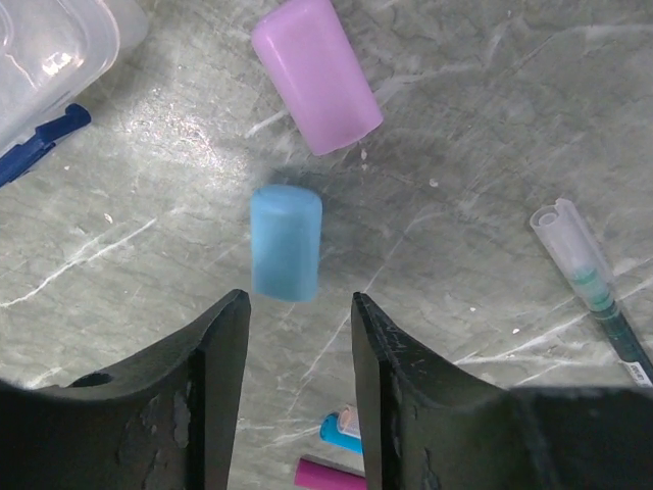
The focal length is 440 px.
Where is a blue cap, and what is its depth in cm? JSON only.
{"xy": [285, 204], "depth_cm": 13.9}
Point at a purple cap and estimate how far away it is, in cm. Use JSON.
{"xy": [302, 46], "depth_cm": 11.6}
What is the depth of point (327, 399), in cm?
21.0
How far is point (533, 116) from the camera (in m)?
0.140
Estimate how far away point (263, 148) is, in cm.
14.8
